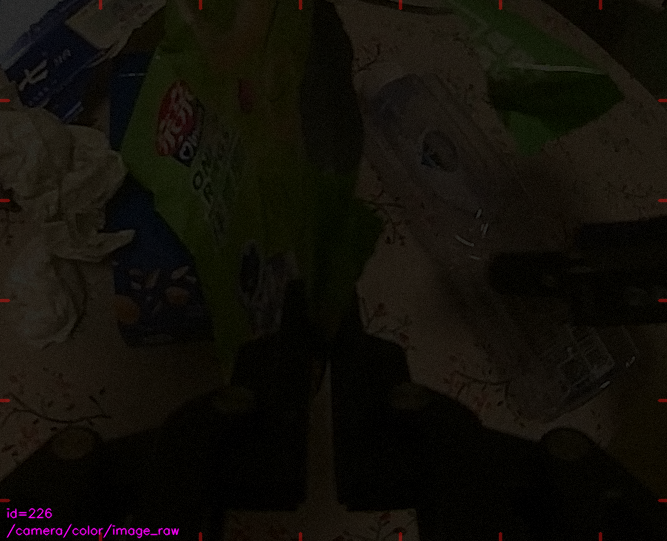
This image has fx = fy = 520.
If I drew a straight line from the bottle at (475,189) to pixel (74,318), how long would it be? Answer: 22.1 centimeters.
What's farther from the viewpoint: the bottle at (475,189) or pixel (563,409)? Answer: The bottle at (475,189).
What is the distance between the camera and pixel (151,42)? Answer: 27.7 centimeters.
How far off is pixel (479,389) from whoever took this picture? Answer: 25.5 centimeters.
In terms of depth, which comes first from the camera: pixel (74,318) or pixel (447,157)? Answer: Pixel (74,318).
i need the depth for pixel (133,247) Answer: 22.1 centimeters.
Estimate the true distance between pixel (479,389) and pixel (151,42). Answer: 27.5 centimeters.
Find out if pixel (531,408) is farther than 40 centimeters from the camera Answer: No.
